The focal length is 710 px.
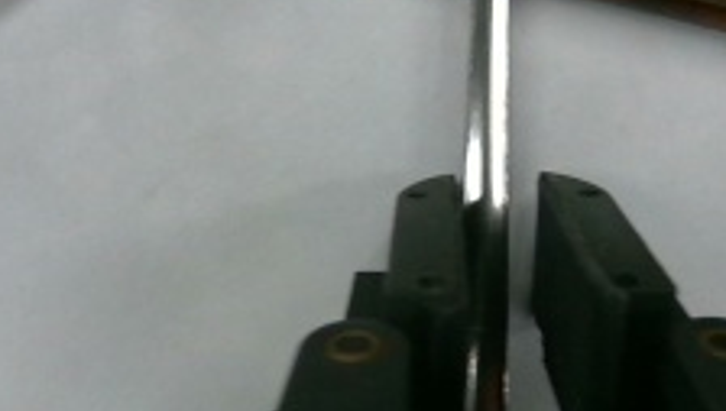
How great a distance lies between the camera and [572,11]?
10.8 centimetres

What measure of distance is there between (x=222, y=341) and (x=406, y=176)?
3.9 centimetres

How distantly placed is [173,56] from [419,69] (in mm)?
39

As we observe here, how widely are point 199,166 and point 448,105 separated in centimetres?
4.0

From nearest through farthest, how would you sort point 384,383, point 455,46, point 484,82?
point 384,383, point 484,82, point 455,46

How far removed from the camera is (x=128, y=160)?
0.115 m

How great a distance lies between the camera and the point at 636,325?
0.067m

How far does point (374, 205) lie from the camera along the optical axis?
0.111 meters

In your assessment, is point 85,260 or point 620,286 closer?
point 620,286

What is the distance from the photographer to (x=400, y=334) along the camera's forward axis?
0.070 m

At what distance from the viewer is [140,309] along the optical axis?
115 mm

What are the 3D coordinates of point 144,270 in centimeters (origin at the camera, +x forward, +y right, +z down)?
(11.5, -3.4, 1.0)

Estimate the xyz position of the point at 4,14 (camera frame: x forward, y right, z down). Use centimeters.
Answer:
(11.7, -5.6, -3.0)

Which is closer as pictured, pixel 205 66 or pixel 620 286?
pixel 620 286

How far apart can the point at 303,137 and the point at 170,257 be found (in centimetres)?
2.8

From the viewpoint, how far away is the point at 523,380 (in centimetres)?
10.8

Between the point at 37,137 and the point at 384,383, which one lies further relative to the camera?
the point at 37,137

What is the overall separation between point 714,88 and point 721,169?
0.013m

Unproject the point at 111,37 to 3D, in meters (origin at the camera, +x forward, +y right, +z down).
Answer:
(0.115, -0.039, -0.027)

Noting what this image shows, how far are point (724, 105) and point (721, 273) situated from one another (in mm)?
27

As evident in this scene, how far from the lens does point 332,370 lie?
0.214ft

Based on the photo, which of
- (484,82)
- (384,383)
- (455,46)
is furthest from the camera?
(455,46)

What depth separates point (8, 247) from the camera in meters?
0.117
